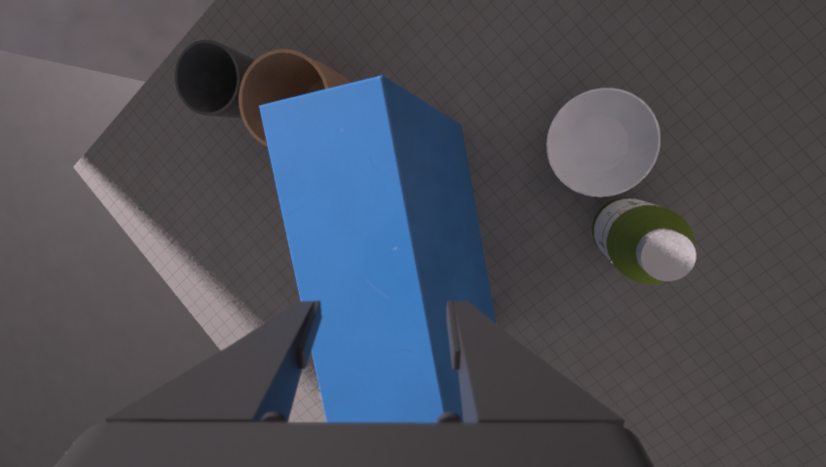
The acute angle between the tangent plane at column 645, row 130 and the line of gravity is 37°.
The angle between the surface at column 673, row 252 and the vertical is 90°.
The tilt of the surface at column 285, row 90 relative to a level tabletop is 87°.
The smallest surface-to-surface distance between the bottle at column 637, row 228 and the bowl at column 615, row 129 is 0.6 cm.
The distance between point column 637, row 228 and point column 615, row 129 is 12.3 cm.
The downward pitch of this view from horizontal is 75°.
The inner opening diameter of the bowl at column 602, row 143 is 8.1 cm.
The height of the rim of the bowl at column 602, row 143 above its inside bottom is 2.4 cm.
